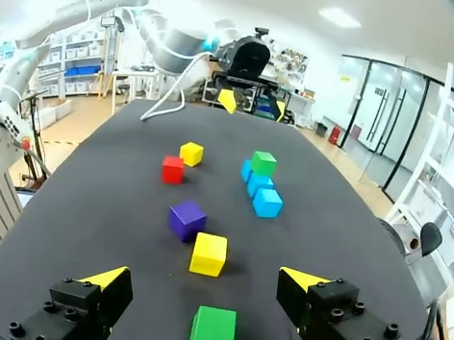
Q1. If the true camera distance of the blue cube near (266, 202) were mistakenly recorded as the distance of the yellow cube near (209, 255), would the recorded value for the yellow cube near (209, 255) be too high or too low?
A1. Too high

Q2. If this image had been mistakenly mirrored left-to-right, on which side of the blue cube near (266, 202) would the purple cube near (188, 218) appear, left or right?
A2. Right

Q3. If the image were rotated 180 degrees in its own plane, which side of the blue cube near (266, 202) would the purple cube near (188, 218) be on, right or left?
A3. Right

